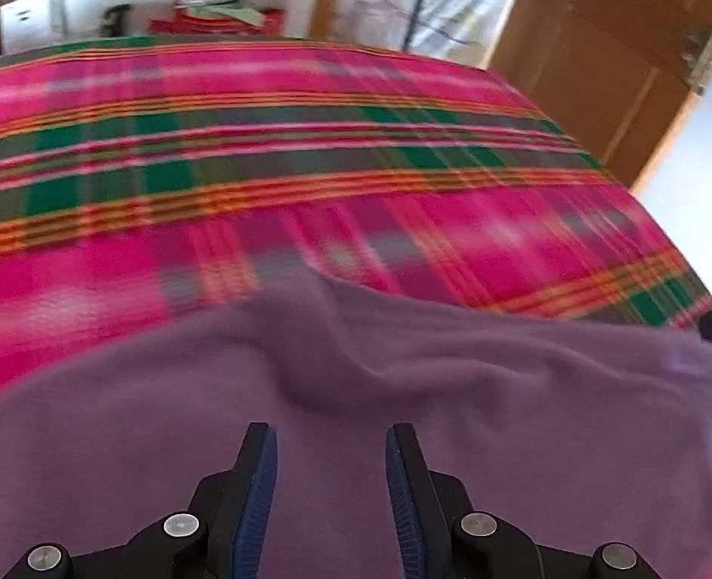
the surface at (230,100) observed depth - 36 cm
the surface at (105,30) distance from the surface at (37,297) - 127 cm
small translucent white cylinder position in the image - not visible
